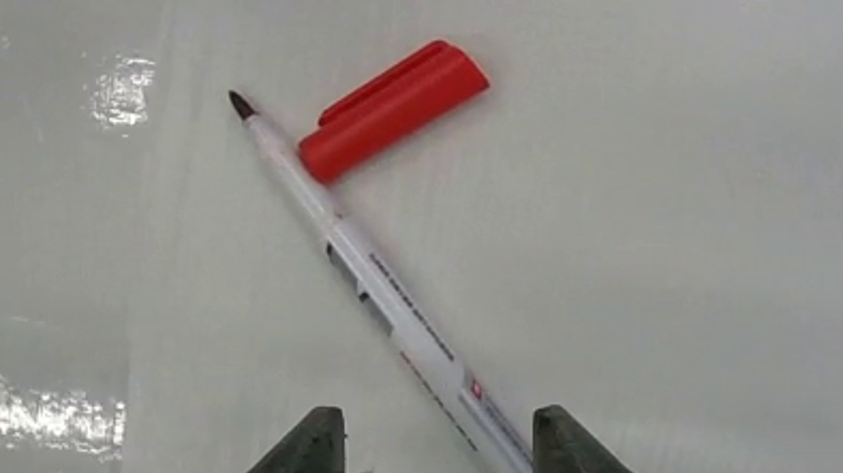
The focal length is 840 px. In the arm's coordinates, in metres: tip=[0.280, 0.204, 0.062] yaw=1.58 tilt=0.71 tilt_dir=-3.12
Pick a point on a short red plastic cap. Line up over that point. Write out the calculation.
Short red plastic cap: pixel (437, 78)
Spot straight below the gripper: (441, 363)
Offset right in the image ~ -0.001 m
Offset up in the image ~ 0.064 m
Image right, in the arm's axes = (cos(yaw), sin(yaw)) = (cos(1.58), sin(1.58)) = (-0.009, 1.000)
Image up, in the arm's axes = (-sin(yaw), cos(yaw)) = (-1.000, -0.009)
Move = offset right * image right + offset up * image up = -0.001 * (-0.009, 1.000) + 0.064 * (-1.000, -0.009) = (-0.064, -0.002) m
Target = tip + move = (0.280, 0.204) + (-0.064, -0.002) = (0.216, 0.202) m
Length of the move = sqrt((-0.064)**2 + (-0.002)**2) = 0.064 m
Lined up before moving (within 0.02 m)? 0.064 >= 0.02, so no
